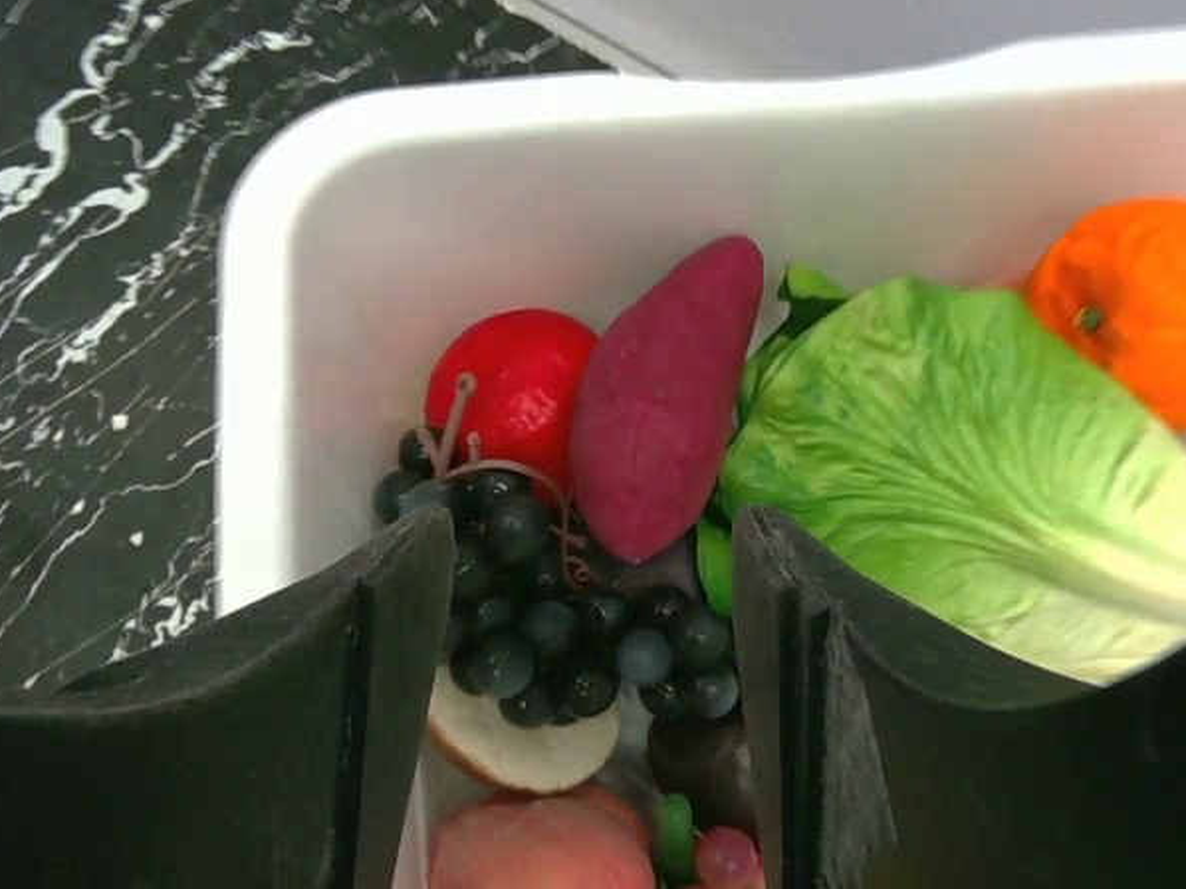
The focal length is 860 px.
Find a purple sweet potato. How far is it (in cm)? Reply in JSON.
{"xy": [663, 372], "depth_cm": 24.2}
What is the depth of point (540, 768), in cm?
26.6
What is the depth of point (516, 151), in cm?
23.2
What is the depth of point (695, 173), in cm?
25.0
